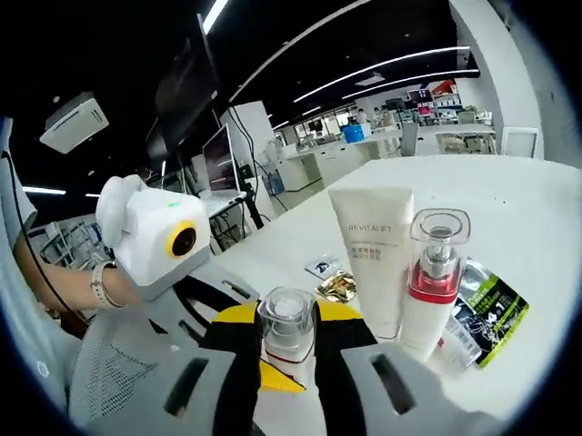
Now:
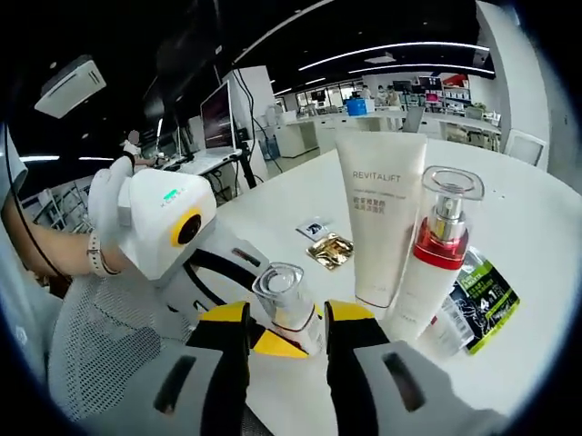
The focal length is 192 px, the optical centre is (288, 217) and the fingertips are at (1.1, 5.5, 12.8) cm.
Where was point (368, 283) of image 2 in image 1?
[373, 319]
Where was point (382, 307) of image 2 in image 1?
[388, 338]
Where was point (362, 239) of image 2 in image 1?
[363, 283]
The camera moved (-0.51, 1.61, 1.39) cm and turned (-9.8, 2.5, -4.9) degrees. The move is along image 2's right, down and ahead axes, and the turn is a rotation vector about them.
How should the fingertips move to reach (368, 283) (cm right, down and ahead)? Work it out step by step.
Same point in image 1: (373, 319)
Lens distortion: too large to triangulate
Estimated depth ≈ 14.9 cm
Right of the camera ≈ 6.9 cm
Down from the camera ≈ 5.7 cm
From the fingertips = (right, down, depth) - fingertips = (6.9, 5.7, 14.9) - (1.1, 5.5, 12.8) = (5.8, 0.2, 2.1) cm
Between the fingers? no
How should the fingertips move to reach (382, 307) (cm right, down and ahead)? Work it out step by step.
Same point in image 1: (388, 338)
Lens distortion: too large to triangulate
Estimated depth ≈ 15.5 cm
Right of the camera ≈ 9.0 cm
Down from the camera ≈ 8.7 cm
From the fingertips = (right, down, depth) - fingertips = (9.0, 8.7, 15.5) - (1.1, 5.5, 12.8) = (7.9, 3.2, 2.7) cm
Between the fingers? no
